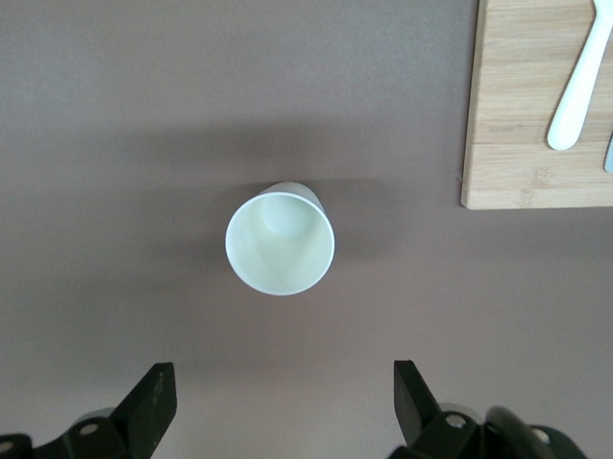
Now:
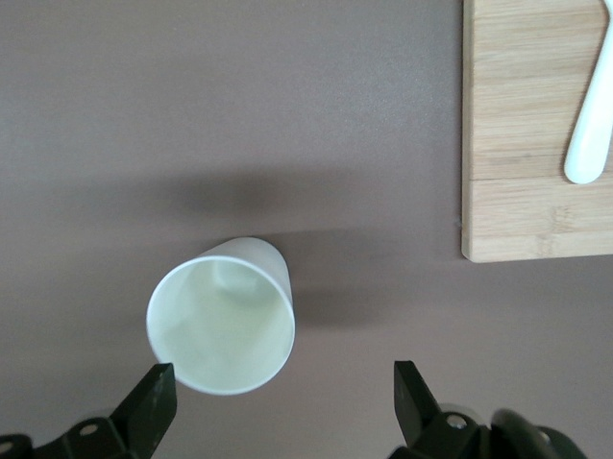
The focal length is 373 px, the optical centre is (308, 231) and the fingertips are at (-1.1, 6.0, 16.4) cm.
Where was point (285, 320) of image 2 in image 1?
[324, 245]
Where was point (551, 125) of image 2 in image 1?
[540, 101]
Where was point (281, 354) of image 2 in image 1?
[321, 270]
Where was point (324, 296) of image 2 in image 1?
[350, 232]
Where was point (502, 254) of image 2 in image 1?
[492, 204]
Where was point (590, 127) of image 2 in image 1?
[571, 104]
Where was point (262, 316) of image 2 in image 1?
[304, 244]
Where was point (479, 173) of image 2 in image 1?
[480, 138]
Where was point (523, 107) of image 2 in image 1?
[519, 85]
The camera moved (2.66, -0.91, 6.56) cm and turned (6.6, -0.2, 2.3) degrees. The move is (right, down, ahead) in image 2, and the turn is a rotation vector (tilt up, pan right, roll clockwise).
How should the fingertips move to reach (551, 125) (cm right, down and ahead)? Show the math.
Match in image 1: (540, 101)
Lens distortion: small
Without the rotation = (540, 101) rotated by (-6.6, 0.2, -2.3) degrees = (530, 138)
Disparity in x = 530 - 551 = -21 px
Pixels from centre = 530 - 308 = 222 px
Depth = (focal length * move right - pixels from centre * move ahead) / disparity = (373 * 2.66 - 222 * 6.56) / (-21) = (992.18 - 1456.32) / (-21) = -464.14 / (-21) = 22.1 cm
Right of the camera: about 14.6 cm
Down from the camera: about -6.4 cm
From the fingertips = (right, down, depth) - fingertips = (14.6, -6.4, 22.1) - (-1.1, 6.0, 16.4) = (15.7, -12.4, 5.7) cm
Between the fingers? no
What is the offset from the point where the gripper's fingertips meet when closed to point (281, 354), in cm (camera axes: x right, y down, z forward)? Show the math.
Match in image 1: (321, 270)
Lens distortion: small
Without the rotation = (321, 270) rotated by (-6.6, 0.2, -2.3) degrees = (325, 314)
Disparity in x = 325 - 281 = 44 px
Pixels from centre = 325 - 308 = 17 px
Depth = (focal length * move right - pixels from centre * move ahead) / disparity = (373 * 2.66 - 17 * 6.56) / 44 = (992.18 - 111.52) / 44 = 880.66 / 44 = 20.0 cm
Right of the camera = (x - centre x) * depth / focal length = (281 - 308) * 20.0 / 373 = -1.4 cm
Down from the camera = (y - centre y) * depth / focal length = (354 - 231) * 20.0 / 373 = 6.6 cm
From the fingertips = (right, down, depth) - fingertips = (-1.4, 6.6, 20.0) - (-1.1, 6.0, 16.4) = (-0.3, 0.6, 3.6) cm
Between the fingers? no
